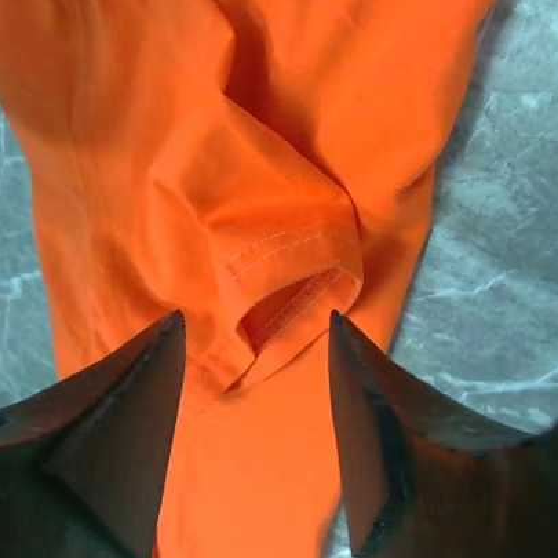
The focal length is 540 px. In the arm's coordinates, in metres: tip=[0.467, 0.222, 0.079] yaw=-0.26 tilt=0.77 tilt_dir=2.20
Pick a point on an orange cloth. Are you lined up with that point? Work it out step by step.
Orange cloth: pixel (230, 102)
Spot straight below the gripper: (340, 269)
Gap right in the image ≈ -0.034 m
Gap up in the image ≈ 0.053 m
Image right, in the arm's axes = (cos(yaw), sin(yaw)) = (cos(-0.26), sin(-0.26)) = (0.966, -0.257)
Image up, in the arm's axes = (-sin(yaw), cos(yaw)) = (0.257, 0.966)
Move = gap right * image right + gap up * image up = -0.034 * (0.966, -0.257) + 0.053 * (0.257, 0.966) = (-0.019, 0.060) m
Target = tip + move = (0.467, 0.222) + (-0.019, 0.060) = (0.448, 0.282) m
Length of the move = sqrt((-0.019)^2 + 0.060^2) = 0.063 m
Lined up (within 0.02 m)? 0.063 >= 0.02, so no
